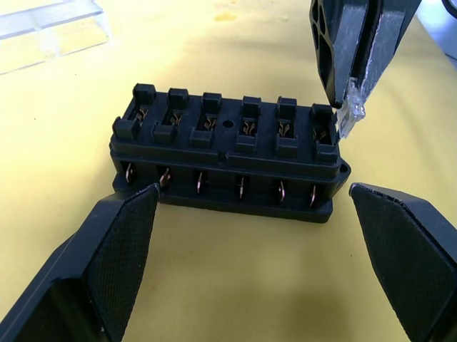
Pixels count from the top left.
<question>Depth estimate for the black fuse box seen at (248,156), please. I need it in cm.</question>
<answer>around 10.8 centimetres</answer>
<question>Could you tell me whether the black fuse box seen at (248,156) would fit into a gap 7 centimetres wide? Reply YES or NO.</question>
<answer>YES</answer>
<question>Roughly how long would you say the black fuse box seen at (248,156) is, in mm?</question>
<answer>around 103 millimetres</answer>
